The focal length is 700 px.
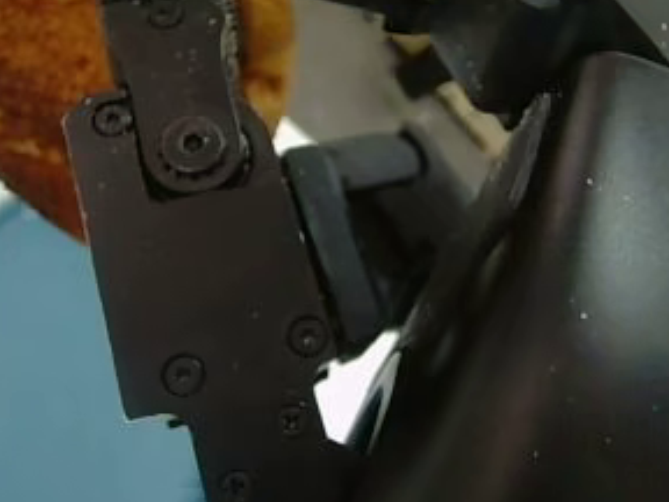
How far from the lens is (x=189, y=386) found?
70mm

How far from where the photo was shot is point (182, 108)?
0.074 m

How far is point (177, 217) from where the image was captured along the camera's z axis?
0.072m

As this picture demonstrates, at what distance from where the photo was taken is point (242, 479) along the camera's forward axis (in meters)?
0.069

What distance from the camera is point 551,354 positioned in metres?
0.057

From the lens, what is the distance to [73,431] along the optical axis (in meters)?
0.305

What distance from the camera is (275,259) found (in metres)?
0.073

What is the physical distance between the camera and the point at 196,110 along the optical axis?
0.074 m

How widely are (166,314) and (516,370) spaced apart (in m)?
0.035

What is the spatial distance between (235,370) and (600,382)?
3.4 centimetres

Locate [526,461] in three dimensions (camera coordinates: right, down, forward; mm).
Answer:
(15, 16, 54)

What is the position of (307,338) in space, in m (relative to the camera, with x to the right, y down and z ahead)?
(-0.003, 0.009, 0.072)

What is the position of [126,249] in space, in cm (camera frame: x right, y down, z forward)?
(-2.1, 0.0, 7.1)

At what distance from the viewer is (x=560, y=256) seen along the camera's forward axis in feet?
0.201
